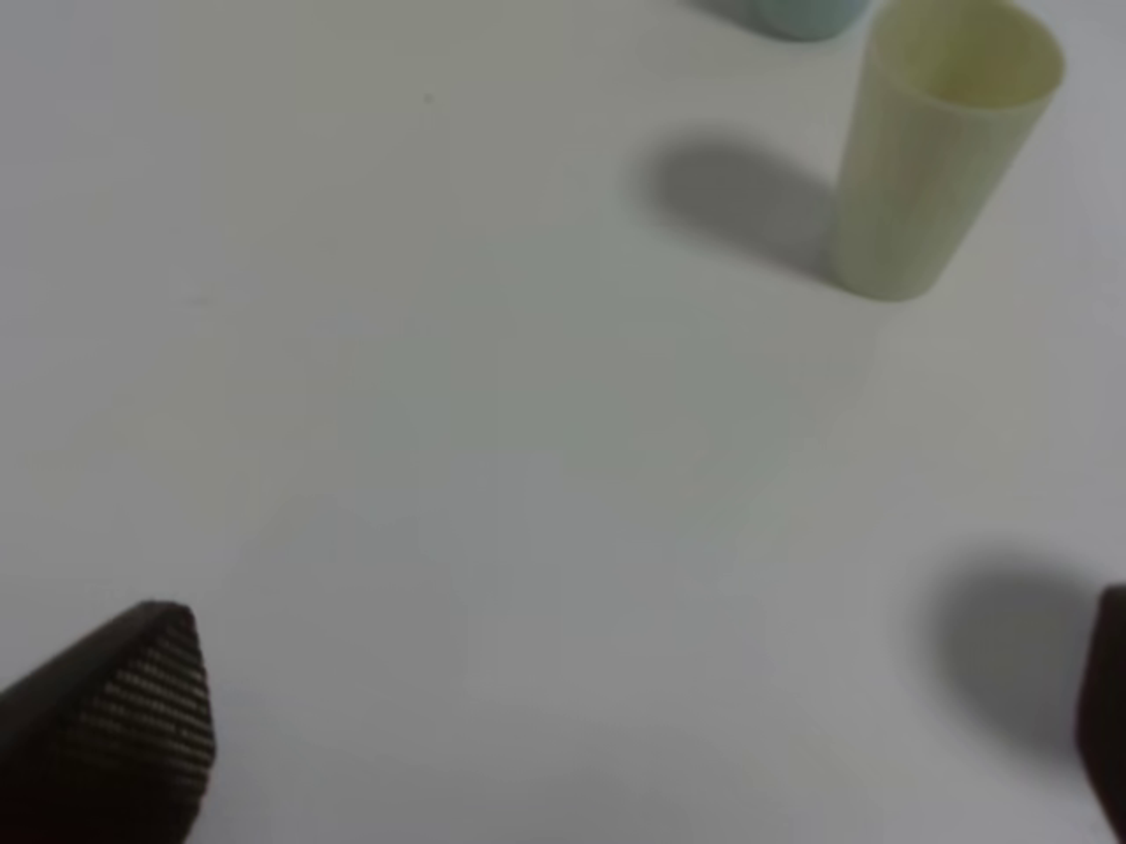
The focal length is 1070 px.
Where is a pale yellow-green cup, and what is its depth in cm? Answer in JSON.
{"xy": [933, 148], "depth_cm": 33.4}
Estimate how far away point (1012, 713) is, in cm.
29.8
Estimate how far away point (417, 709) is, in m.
0.29
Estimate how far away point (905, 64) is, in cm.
35.9
